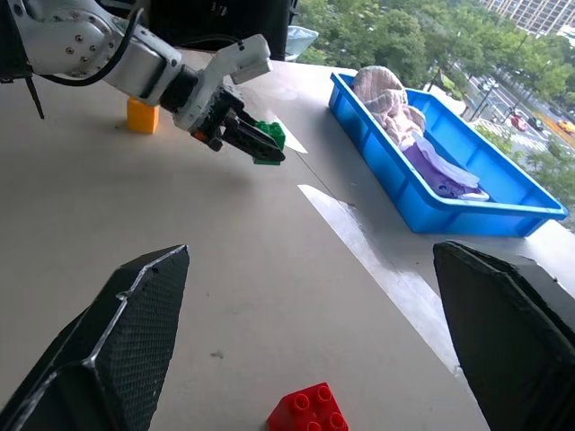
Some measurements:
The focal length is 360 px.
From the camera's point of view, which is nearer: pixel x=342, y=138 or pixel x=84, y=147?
Pixel x=84, y=147
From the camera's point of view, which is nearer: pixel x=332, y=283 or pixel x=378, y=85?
Pixel x=332, y=283
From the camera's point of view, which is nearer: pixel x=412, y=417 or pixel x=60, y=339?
Pixel x=60, y=339
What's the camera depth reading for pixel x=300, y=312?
290 mm
